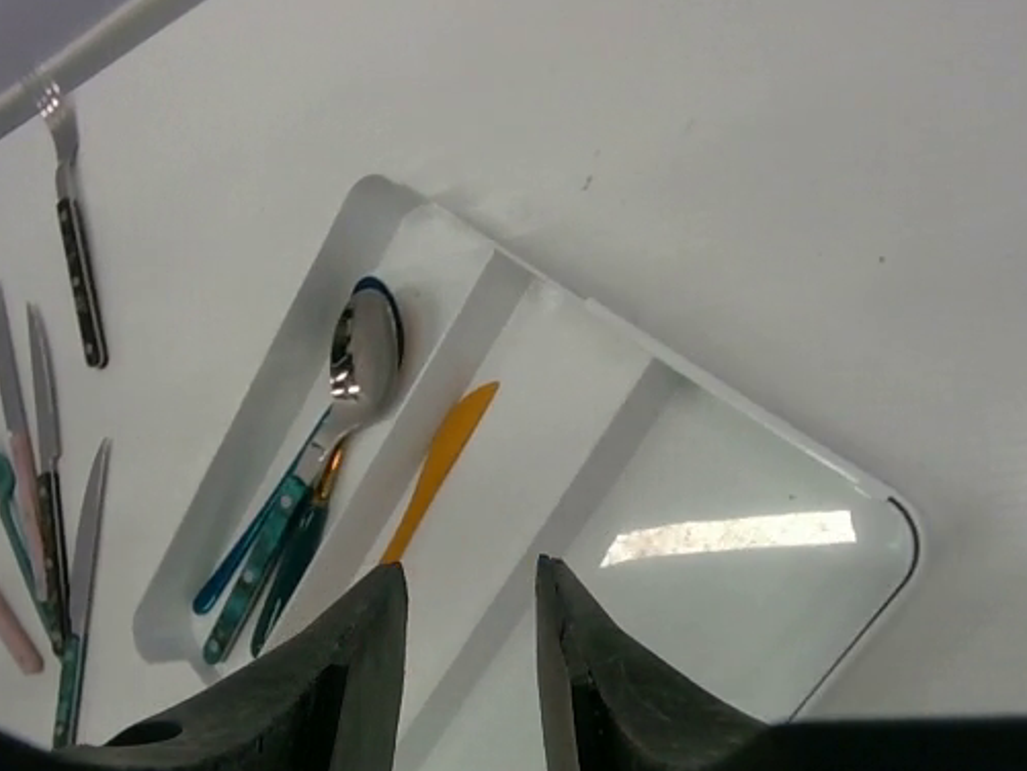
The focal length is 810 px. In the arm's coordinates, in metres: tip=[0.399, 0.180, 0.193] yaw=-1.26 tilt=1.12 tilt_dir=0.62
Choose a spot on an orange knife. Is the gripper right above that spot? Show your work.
Orange knife: at (464, 417)
Going straight down, the gripper lands at: (732, 588)
Gap right in the picture ~ -0.108 m
Gap up in the picture ~ 0.075 m
Picture right, in the arm's axes = (cos(yaw), sin(yaw)) = (cos(-1.26), sin(-1.26)) = (0.306, -0.952)
Picture up, in the arm's axes = (-sin(yaw), cos(yaw)) = (0.952, 0.306)
Move = gap right * picture right + gap up * picture up = -0.108 * (0.306, -0.952) + 0.075 * (0.952, 0.306) = (0.038, 0.126) m
Goal = tip + move = (0.399, 0.180) + (0.038, 0.126) = (0.437, 0.306) m
Distance to move = sqrt(0.038**2 + 0.126**2) = 0.132 m
Lined up (within 0.02 m)? 0.132 >= 0.02, so no
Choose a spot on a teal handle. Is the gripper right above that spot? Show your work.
Teal handle: at (269, 542)
Going straight down, the gripper lands at: (732, 588)
Gap right in the picture ~ -0.216 m
Gap up in the picture ~ 0.027 m
Picture right, in the arm's axes = (cos(yaw), sin(yaw)) = (cos(-1.26), sin(-1.26)) = (0.306, -0.952)
Picture up, in the arm's axes = (-sin(yaw), cos(yaw)) = (0.952, 0.306)
Move = gap right * picture right + gap up * picture up = -0.216 * (0.306, -0.952) + 0.027 * (0.952, 0.306) = (-0.040, 0.214) m
Goal = tip + move = (0.399, 0.180) + (-0.040, 0.214) = (0.359, 0.394) m
Distance to move = sqrt((-0.040)**2 + 0.214**2) = 0.218 m
Lined up (within 0.02 m)? 0.218 >= 0.02, so no
